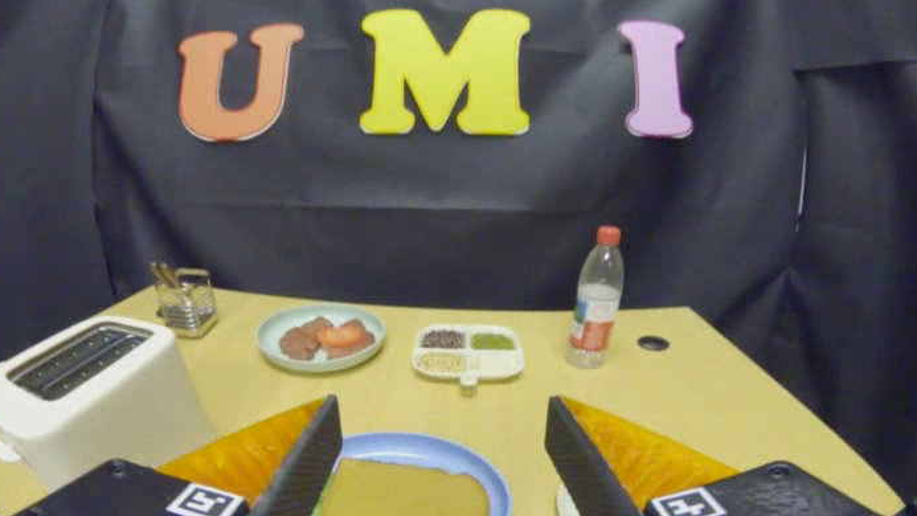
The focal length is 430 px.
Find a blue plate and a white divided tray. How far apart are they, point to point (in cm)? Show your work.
Blue plate: pixel (381, 446), depth ≈ 35.8 cm
White divided tray: pixel (465, 364), depth ≈ 56.3 cm
Gap across the image ≈ 8.7 cm
Depth gap = 56.3 − 35.8 = 20.5 cm
Distance = √(gap across the image² + depth gap²) = √(8.7² + 20.5²) = 22.3 cm
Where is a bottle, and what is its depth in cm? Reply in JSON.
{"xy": [605, 267], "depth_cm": 55.1}
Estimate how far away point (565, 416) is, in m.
0.125
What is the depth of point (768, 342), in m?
0.862
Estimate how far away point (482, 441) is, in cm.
41.0
